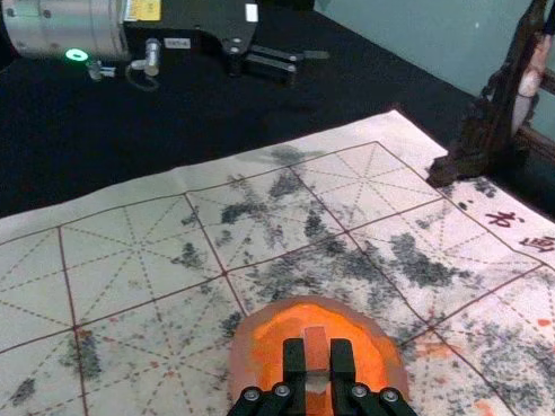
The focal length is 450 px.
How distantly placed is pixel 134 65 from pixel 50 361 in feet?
0.651

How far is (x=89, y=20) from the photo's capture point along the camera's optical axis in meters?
0.309

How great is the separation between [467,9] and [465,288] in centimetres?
35.2

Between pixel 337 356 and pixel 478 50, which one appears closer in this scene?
pixel 337 356

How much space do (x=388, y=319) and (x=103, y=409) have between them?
17.0 cm

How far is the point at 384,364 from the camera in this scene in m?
0.234

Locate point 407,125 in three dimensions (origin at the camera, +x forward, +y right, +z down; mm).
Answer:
(458, 136, -86)

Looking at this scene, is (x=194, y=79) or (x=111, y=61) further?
(x=194, y=79)

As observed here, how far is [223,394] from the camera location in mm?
242

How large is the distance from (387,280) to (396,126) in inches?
8.32

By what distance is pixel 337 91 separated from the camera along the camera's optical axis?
1.719ft

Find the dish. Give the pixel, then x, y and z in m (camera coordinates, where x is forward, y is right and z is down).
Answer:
(377, 360), at (0.236, 0.054, 0.082)

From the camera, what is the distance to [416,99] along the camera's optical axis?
0.504 meters

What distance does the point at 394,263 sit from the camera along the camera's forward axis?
31.2cm

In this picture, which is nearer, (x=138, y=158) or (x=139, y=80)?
(x=139, y=80)

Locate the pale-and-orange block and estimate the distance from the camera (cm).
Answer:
[317,348], 15.5 cm

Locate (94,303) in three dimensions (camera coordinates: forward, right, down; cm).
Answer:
(29.0, -11.8, 6.2)

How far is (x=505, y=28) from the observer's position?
0.453 metres

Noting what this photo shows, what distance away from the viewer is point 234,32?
0.320m
